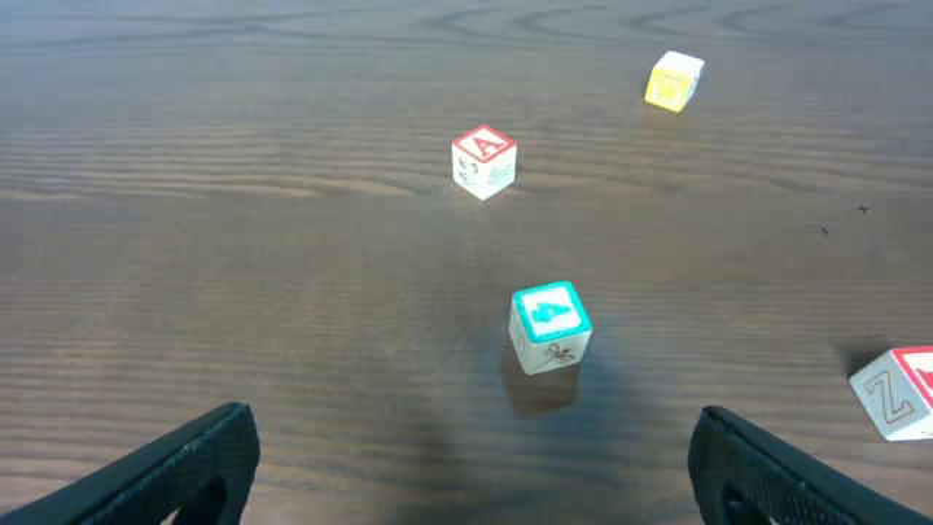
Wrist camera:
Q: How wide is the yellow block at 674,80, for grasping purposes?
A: My estimate is 35 mm.
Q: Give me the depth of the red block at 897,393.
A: I'd say 199 mm.
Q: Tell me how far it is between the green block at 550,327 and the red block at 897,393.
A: I'd say 148 mm.
